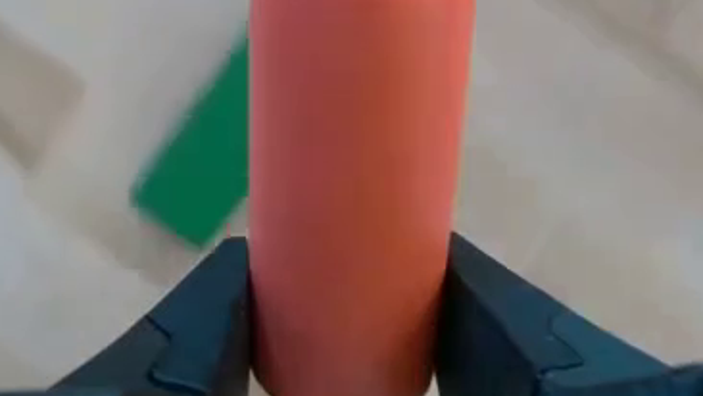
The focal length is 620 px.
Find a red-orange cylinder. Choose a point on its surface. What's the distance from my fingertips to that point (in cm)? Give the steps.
Where the fingertips would meet: at (334, 260), depth ~ 10.9 cm
Red-orange cylinder: at (358, 37), depth ~ 7.1 cm
Ahead = object depth - fingertip depth = 7.1 - 10.9 = -3.8 cm
Right of the fingertips ~ -0.1 cm
Down from the fingertips ~ -3.2 cm
Straight-line distance = sqrt(ahead**2 + right**2 + down**2) = sqrt((-3.8)**2 + (-0.1)**2 + (-3.2)**2) = 5.0 cm
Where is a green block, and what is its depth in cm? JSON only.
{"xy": [191, 189], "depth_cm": 15.9}
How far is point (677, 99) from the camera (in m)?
0.16
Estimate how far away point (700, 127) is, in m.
0.16
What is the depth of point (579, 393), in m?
0.06
